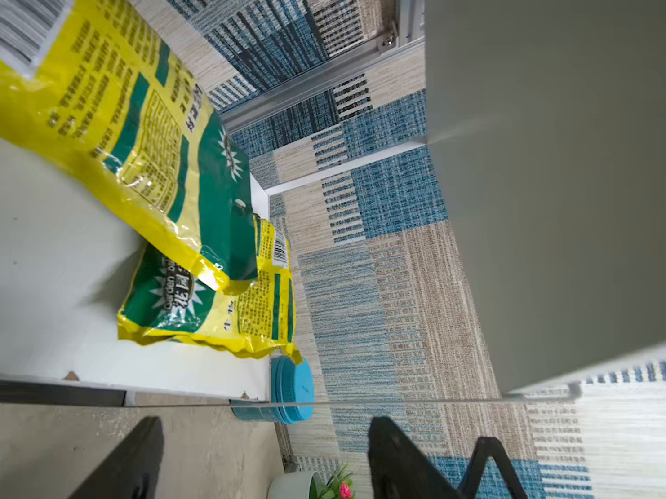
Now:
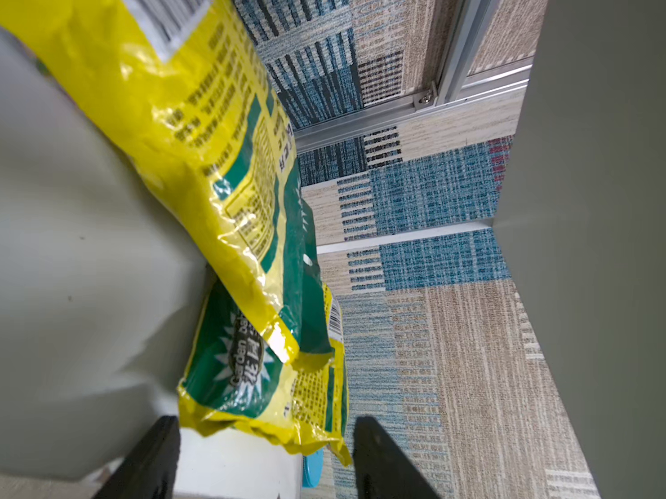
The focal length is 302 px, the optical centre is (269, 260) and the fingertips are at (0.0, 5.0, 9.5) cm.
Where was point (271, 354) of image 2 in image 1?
[201, 284]
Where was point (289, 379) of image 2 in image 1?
[224, 301]
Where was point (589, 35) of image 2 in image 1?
out of view
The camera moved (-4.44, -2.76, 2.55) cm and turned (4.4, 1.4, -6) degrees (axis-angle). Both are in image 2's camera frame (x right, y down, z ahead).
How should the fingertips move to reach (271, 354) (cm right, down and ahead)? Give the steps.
Same point in image 1: (201, 284)
Lens distortion: small
Without the rotation = (201, 284) rotated by (-4.4, -1.4, 6) degrees = (189, 300)
Shift in x = 189 − 271 = -82 px
Pixels from centre = 189 − 269 = -80 px
Depth = (focal length × move right − pixels from centre × move ahead) / shift = (302 × (-4.44) − (-80) × 2.55) / (-82) = (-1340.88 − (-204)) / (-82) = -1136.88 / (-82) = 13.9 cm
Right of the camera ≈ 0.1 cm
Down from the camera ≈ 4.1 cm
Offset = (right, down, depth) − fingertips = (0.1, 4.1, 13.9) − (0.0, 5.0, 9.5) = (0.1, -0.9, 4.4) cm
Between the fingers? no
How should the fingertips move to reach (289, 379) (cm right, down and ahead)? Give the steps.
Same point in image 1: (224, 301)
Lens distortion: small
Without the rotation = (224, 301) rotated by (-4.4, -1.4, 6) degrees = (210, 320)
Shift in x = 210 − 289 = -79 px
Pixels from centre = 210 − 269 = -59 px
Depth = (focal length × move right − pixels from centre × move ahead) / shift = (302 × (-4.44) − (-59) × 2.55) / (-79) = (-1340.88 − (-150.45)) / (-79) = -1190.43 / (-79) = 15.1 cm
Right of the camera ≈ 1.0 cm
Down from the camera ≈ 5.6 cm
Offset = (right, down, depth) − fingertips = (1.0, 5.6, 15.1) − (0.0, 5.0, 9.5) = (1.0, 0.6, 5.6) cm
Between the fingers? no
